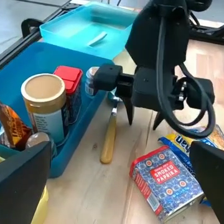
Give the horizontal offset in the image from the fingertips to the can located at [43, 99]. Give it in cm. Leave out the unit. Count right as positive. -8.8
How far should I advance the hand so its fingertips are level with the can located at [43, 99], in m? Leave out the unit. 0.151
